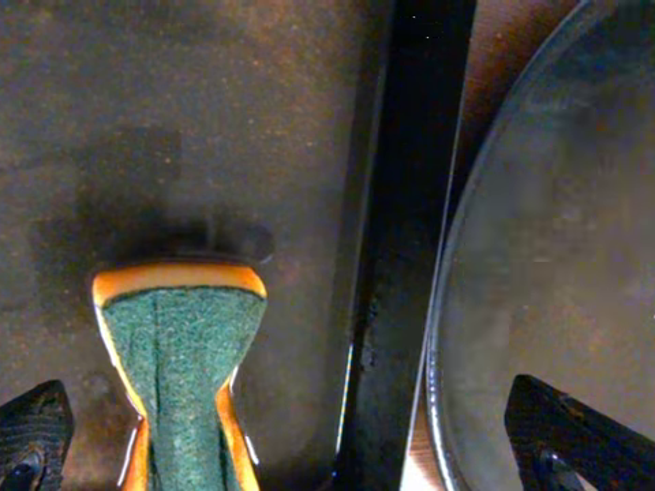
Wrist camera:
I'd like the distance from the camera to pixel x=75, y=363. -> Depth: 152 millimetres.
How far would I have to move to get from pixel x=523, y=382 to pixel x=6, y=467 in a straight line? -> Best guess: 98 millimetres.
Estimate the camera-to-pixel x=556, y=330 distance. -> Pixel x=556, y=330 sits about 244 millimetres away.
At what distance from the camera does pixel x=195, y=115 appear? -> I'd say 153 millimetres.
